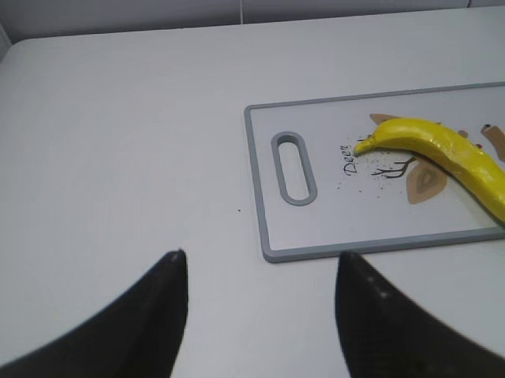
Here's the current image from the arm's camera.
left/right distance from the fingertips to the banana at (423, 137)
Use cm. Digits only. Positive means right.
+17.9

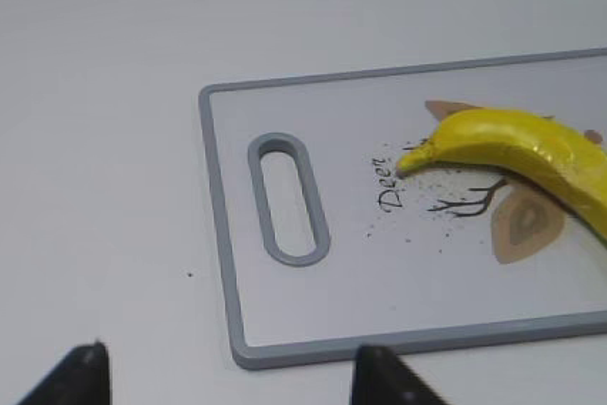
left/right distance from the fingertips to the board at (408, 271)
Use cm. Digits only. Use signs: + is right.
+10.6

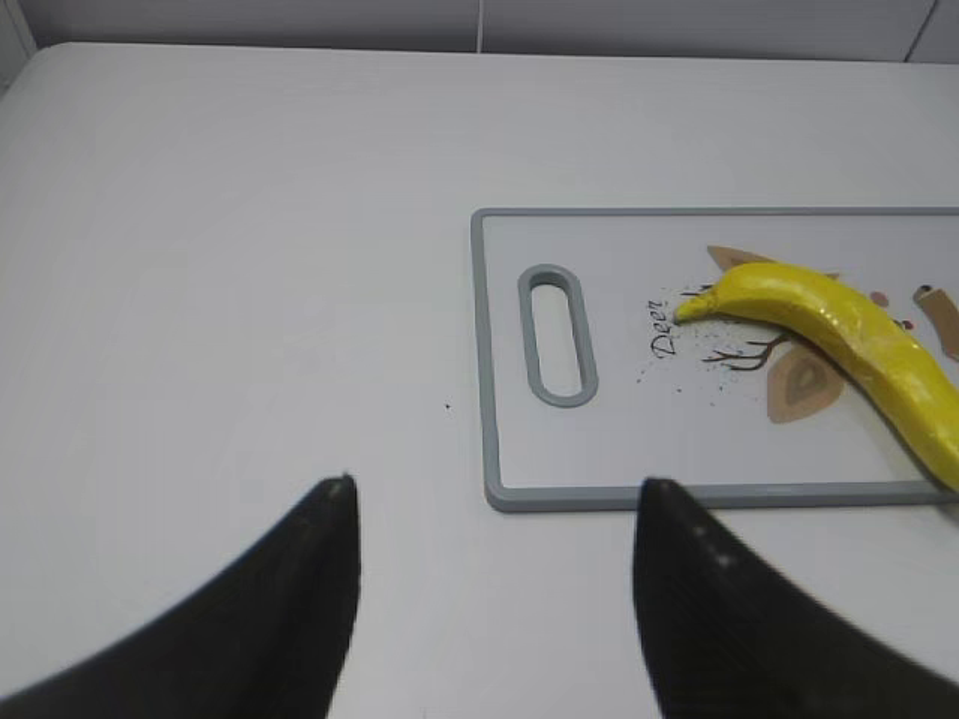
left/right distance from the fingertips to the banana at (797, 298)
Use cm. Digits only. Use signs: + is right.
+17.8

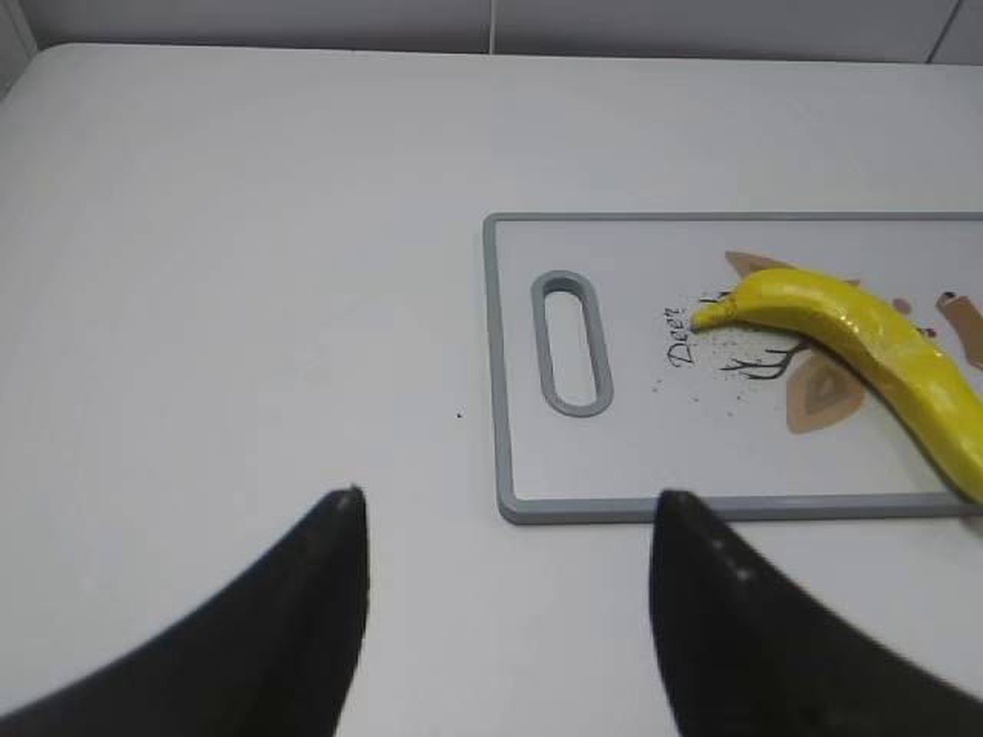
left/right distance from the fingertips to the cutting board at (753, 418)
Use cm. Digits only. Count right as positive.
+13.6

